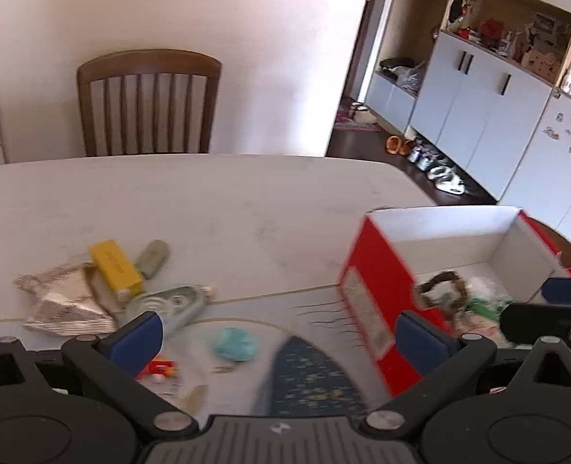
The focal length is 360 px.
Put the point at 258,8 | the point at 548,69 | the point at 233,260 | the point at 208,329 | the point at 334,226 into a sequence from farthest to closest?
1. the point at 548,69
2. the point at 258,8
3. the point at 334,226
4. the point at 233,260
5. the point at 208,329

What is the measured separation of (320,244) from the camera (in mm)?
476

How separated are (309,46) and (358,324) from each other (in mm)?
1112

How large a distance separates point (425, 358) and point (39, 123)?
1.313 metres

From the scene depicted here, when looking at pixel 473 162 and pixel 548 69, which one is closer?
pixel 548 69

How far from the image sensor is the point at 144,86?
102.9 cm

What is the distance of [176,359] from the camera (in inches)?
12.25

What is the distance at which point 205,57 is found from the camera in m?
1.000

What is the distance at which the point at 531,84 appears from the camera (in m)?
1.591

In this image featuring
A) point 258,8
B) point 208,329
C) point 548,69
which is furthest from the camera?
point 548,69

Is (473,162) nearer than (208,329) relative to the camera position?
No

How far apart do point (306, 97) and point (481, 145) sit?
136.0 cm

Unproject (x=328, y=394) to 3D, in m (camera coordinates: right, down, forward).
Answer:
(0.040, 0.151, 0.313)

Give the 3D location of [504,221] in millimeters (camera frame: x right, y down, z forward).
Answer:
(316, -14, 455)

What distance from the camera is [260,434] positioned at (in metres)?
0.056

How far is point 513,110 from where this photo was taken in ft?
5.733

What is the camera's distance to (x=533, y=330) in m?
0.139

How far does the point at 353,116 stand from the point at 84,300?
9.479 ft

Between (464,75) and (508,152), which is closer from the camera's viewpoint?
(508,152)

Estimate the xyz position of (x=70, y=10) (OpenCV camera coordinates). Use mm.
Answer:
(-649, -668, 801)

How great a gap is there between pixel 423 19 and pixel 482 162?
1.518 metres

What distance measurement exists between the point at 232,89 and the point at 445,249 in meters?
1.005

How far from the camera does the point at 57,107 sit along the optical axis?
986 millimetres
